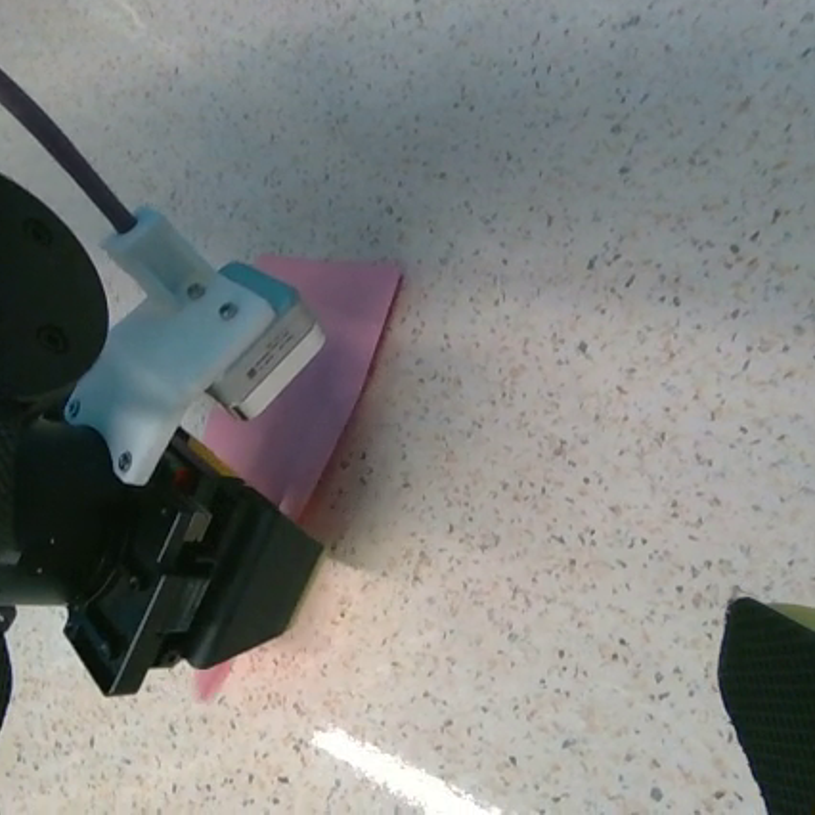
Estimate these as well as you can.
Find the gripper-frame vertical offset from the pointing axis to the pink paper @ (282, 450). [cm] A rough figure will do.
11 centimeters down.
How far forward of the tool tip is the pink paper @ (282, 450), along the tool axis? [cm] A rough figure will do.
Approx. 22 centimeters.
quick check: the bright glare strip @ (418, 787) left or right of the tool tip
Right.
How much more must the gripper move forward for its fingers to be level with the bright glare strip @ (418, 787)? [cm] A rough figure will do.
Approx. 11 centimeters.
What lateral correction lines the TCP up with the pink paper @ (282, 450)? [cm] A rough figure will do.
4 centimeters left.
